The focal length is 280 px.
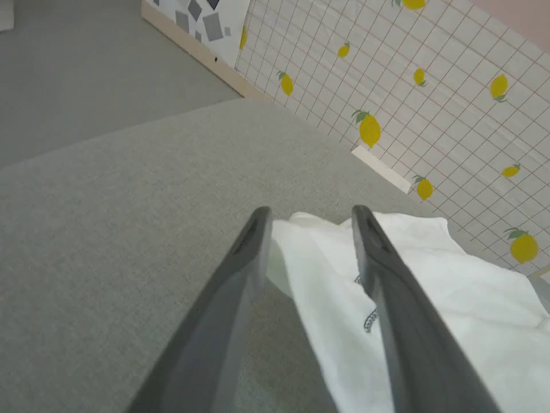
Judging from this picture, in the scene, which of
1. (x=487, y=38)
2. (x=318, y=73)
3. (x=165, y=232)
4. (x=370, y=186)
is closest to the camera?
(x=165, y=232)

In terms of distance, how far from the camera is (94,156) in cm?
28.0

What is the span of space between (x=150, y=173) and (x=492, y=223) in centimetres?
94.7

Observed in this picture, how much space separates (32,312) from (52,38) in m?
1.216

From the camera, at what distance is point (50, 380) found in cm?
16.1

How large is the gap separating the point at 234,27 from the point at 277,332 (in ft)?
3.609

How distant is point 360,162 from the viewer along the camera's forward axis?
1.418ft

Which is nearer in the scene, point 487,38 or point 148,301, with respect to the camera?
point 148,301

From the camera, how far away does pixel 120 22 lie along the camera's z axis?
1.215m

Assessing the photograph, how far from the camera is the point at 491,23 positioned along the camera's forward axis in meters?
0.598

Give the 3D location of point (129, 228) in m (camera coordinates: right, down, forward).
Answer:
(-0.116, 0.017, 0.236)

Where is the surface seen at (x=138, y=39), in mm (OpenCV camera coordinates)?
(-564, -690, 1171)

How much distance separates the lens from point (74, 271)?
202 mm

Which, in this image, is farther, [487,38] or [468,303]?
[487,38]

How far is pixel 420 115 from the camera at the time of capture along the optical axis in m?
0.785

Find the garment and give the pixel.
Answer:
(451, 320)

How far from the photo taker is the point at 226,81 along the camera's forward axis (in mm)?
1159

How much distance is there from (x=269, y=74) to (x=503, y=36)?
712 millimetres
